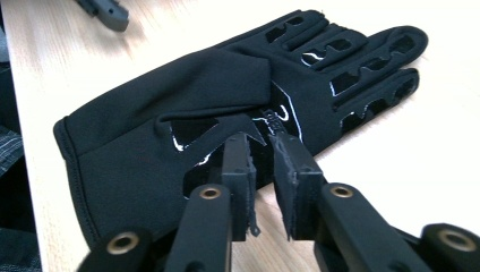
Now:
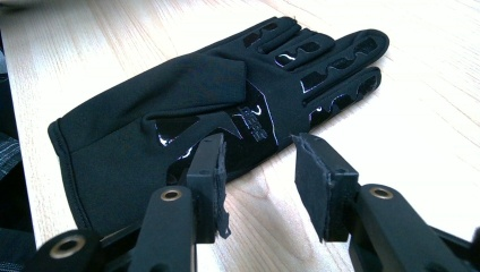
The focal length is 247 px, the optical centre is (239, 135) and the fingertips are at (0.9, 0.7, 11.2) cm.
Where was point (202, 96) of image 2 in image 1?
[221, 96]
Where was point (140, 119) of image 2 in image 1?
[154, 120]
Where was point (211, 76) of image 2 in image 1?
[231, 74]
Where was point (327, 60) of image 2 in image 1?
[360, 60]
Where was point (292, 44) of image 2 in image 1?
[320, 41]
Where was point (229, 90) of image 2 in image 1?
[251, 90]
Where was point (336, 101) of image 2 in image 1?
[370, 106]
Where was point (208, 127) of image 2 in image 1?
[229, 131]
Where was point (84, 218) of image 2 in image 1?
[93, 231]
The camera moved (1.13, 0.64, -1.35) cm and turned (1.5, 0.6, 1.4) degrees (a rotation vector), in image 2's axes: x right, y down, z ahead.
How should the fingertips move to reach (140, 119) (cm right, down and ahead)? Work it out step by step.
In image 1: (154, 120)
Lens distortion: small
Without the rotation = (154, 120) rotated by (-1.5, -0.6, -1.4) degrees = (151, 129)
Shift in x = 151 − 140 = 11 px
Pixels from centre = 151 − 239 = -88 px
Depth = (focal length × move right − pixels from centre × move ahead) ÷ shift = (247 × 1.13 − (-88) × (-1.35)) ÷ 11 = (279.11 − 118.8) ÷ 11 = 160.31 ÷ 11 = 14.6 cm
Right of the camera = (x − centre x) × depth ÷ focal length = (140 − 239) × 14.6 ÷ 247 = -5.9 cm
Down from the camera = (y − centre y) × depth ÷ focal length = (119 − 135) × 14.6 ÷ 247 = -0.9 cm
Offset = (right, down, depth) − fingertips = (-5.9, -0.9, 14.6) − (0.9, 0.7, 11.2) = (-6.8, -1.6, 3.4) cm
If I closed now, would that point be between the fingertips? no
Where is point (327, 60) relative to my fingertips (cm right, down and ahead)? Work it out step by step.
In image 1: (360, 60)
Lens distortion: small
Without the rotation = (360, 60) rotated by (-1.5, -0.6, -1.4) degrees = (354, 65)
Shift in x = 354 − 327 = 27 px
Pixels from centre = 354 − 239 = 115 px
Depth = (focal length × move right − pixels from centre × move ahead) ÷ shift = (247 × 1.13 − 115 × (-1.35)) ÷ 27 = (279.11 − (-155.25)) ÷ 27 = 434.36 ÷ 27 = 16.1 cm
Right of the camera = (x − centre x) × depth ÷ focal length = (327 − 239) × 16.1 ÷ 247 = 5.7 cm
Down from the camera = (y − centre y) × depth ÷ focal length = (60 − 135) × 16.1 ÷ 247 = -4.9 cm
Offset = (right, down, depth) − fingertips = (5.7, -4.9, 16.1) − (0.9, 0.7, 11.2) = (4.8, -5.6, 4.9) cm
If I closed now, would that point be between the fingertips? no
